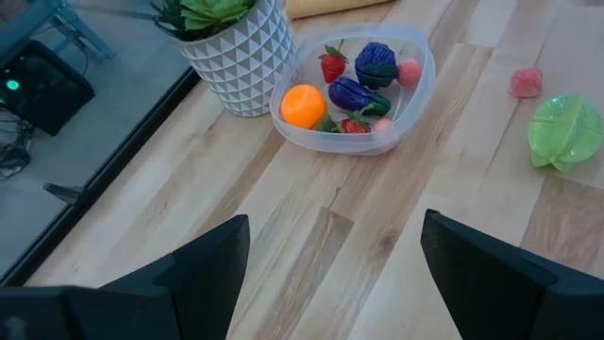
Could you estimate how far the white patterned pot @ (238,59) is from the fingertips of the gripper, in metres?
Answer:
Around 0.291 m.
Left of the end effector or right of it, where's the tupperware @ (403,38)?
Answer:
Right.
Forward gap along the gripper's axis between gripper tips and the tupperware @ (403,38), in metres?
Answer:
Around 0.283 m.
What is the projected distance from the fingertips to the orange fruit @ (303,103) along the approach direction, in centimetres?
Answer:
Around 24.7 cm.
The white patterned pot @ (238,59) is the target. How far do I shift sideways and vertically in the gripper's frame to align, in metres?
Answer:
0.087 m to the left / 0.058 m up.
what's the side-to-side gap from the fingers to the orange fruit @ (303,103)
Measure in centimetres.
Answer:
1.3 cm to the left.
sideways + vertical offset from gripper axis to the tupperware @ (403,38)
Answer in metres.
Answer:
0.101 m to the right / 0.082 m up.
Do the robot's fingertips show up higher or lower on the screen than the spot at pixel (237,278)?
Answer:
Higher.
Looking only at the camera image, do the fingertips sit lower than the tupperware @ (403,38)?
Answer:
Yes.
